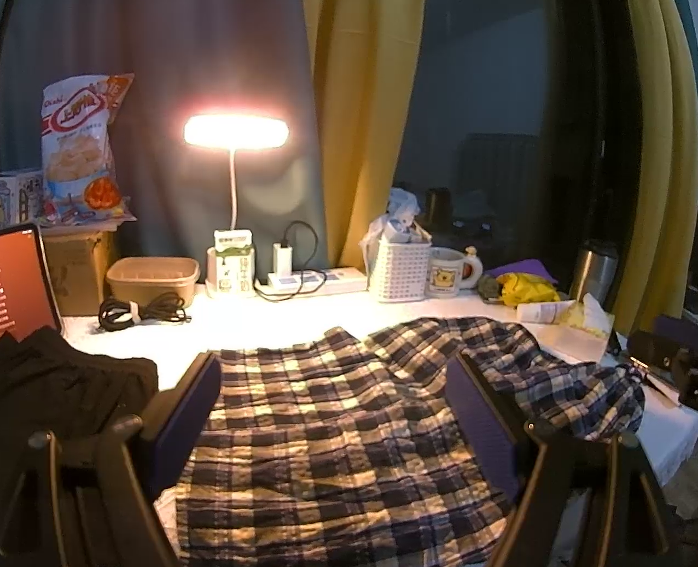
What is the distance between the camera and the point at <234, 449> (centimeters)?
25.6 cm
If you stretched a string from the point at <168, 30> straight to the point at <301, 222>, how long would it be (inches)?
17.4 in
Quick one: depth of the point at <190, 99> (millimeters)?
455 mm
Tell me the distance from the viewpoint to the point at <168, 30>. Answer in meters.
0.386 m
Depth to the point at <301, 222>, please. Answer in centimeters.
61.4 cm
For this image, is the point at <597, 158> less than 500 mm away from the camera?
no
